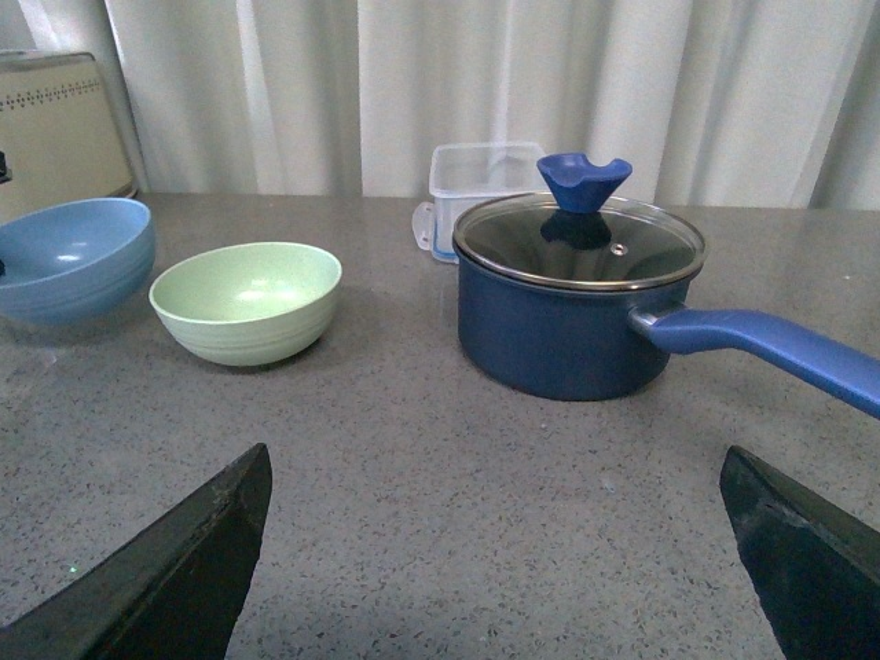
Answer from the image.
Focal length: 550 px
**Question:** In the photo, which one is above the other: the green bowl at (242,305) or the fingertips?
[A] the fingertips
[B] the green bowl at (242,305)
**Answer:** B

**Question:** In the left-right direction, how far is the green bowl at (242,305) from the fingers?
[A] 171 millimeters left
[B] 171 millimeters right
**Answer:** A

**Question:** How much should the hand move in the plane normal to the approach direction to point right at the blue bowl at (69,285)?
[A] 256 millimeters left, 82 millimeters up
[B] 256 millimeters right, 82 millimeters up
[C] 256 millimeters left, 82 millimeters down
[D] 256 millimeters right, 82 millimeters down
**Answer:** C

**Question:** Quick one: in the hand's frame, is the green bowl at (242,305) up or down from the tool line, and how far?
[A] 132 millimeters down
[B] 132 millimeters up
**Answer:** A

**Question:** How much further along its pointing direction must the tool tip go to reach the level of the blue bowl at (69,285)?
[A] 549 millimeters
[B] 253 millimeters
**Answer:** B

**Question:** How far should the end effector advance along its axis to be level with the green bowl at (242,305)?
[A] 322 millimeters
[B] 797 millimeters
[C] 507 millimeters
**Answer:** A

